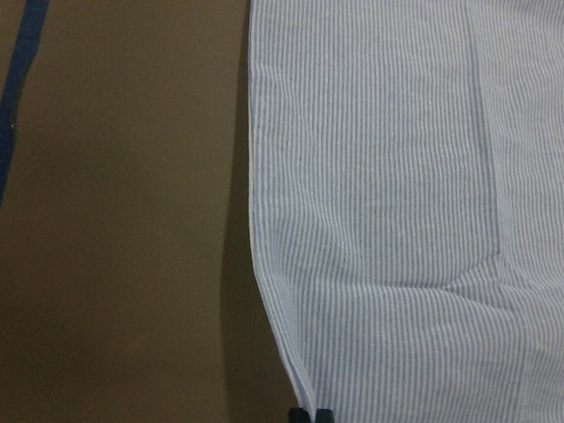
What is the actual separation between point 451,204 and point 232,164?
0.369 ft

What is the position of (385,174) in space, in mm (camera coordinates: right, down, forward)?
(52, -20, 206)

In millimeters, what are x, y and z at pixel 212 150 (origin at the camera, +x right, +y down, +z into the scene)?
(-33, -30, 195)

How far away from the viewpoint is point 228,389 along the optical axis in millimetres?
170

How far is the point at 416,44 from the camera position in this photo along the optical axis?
0.757 ft

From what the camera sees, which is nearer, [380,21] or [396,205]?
[396,205]

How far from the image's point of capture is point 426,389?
0.583 ft

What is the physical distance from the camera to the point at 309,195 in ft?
0.645

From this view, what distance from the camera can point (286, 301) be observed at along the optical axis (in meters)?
0.182

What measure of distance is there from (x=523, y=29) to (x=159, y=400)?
11.19 inches

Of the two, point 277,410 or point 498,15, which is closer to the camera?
point 277,410

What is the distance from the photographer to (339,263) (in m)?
0.190

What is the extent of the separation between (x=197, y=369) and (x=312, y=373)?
0.160ft

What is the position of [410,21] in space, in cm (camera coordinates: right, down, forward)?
(7.3, -11.0, 23.4)

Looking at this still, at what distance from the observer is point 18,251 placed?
168 mm

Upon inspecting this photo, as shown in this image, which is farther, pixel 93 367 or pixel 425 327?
pixel 425 327

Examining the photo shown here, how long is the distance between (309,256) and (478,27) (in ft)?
0.570

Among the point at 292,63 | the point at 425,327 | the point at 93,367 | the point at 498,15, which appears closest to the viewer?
the point at 93,367

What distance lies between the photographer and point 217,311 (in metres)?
0.177

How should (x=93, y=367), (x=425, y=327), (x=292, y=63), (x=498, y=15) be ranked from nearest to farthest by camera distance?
1. (x=93, y=367)
2. (x=425, y=327)
3. (x=292, y=63)
4. (x=498, y=15)

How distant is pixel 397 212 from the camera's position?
20.2 cm

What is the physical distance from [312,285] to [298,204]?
1.53 inches

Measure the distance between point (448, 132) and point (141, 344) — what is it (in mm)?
185
